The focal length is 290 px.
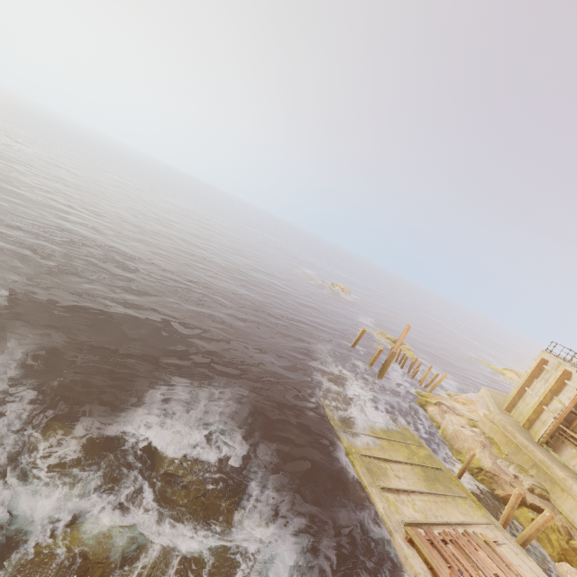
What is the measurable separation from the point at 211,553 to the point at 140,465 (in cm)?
352

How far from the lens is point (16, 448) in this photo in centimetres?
875

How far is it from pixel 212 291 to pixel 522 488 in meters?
26.4

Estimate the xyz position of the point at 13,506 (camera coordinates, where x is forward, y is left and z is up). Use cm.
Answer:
(732, 696, -552)

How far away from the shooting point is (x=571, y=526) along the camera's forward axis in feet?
46.0

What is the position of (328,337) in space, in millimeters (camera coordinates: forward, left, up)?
(31719, -4411, -5402)

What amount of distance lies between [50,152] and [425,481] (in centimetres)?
9039

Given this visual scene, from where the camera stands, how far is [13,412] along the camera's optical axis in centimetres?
967

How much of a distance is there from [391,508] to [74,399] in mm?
13301

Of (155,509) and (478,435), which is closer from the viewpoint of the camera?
(155,509)

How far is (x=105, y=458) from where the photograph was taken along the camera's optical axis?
953cm

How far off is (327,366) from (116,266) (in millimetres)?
19558

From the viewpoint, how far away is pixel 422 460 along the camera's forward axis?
16.1m

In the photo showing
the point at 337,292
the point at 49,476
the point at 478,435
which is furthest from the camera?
the point at 337,292

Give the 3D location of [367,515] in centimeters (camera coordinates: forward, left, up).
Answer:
(1154, -316, -907)

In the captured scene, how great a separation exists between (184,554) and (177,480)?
2.02 m

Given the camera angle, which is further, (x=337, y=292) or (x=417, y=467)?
(x=337, y=292)

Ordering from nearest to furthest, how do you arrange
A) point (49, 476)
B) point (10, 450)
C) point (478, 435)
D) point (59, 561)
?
1. point (59, 561)
2. point (49, 476)
3. point (10, 450)
4. point (478, 435)

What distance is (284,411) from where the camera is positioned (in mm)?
16188

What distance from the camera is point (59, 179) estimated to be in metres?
44.6

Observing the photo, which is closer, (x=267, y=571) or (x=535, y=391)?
(x=267, y=571)

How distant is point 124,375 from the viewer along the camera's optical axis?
13.4m

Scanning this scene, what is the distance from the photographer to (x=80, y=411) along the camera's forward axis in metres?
10.8
